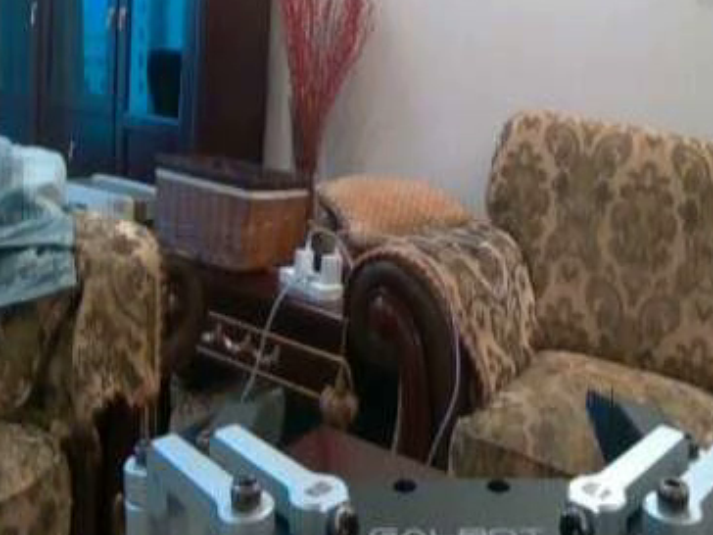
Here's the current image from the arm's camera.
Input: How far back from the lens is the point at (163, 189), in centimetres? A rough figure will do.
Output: 203 centimetres
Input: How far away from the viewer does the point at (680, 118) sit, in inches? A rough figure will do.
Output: 78 inches
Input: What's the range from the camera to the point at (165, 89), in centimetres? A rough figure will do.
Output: 261 centimetres
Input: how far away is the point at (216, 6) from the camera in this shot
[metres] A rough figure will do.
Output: 2.52 metres
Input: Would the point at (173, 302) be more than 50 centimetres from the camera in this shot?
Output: yes
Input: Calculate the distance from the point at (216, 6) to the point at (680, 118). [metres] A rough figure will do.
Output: 1.75 metres
